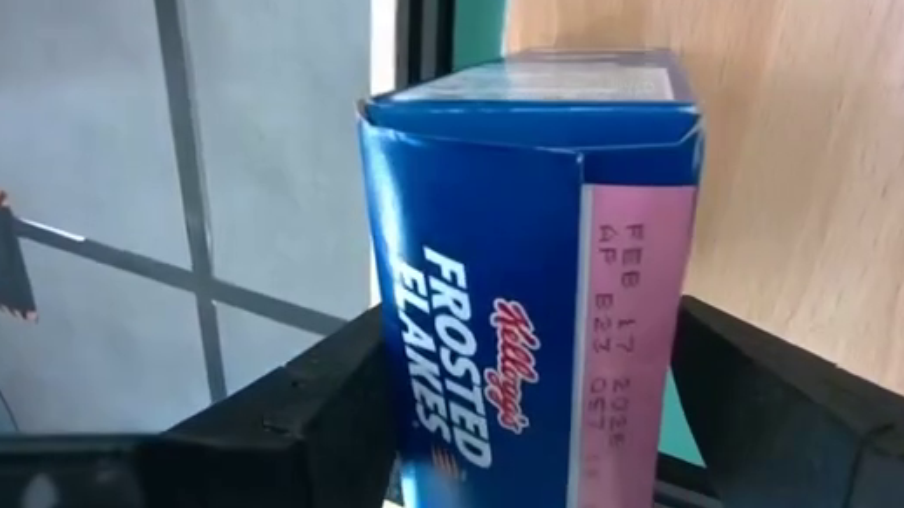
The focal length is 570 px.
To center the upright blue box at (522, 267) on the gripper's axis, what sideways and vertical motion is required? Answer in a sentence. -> The gripper is lined up with the upright blue box once it moves 0.6 centimetres left and 2.6 centimetres up.
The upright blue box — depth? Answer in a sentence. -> The depth at the upright blue box is 6.8 centimetres.
